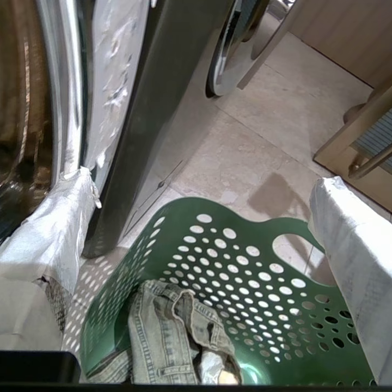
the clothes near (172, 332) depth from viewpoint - 59.3 centimetres
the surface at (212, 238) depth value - 52.9 centimetres
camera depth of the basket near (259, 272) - 53.1 centimetres
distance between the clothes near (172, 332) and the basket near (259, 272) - 18.8 centimetres
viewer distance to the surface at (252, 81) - 127.7 centimetres
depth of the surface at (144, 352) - 57.5 centimetres
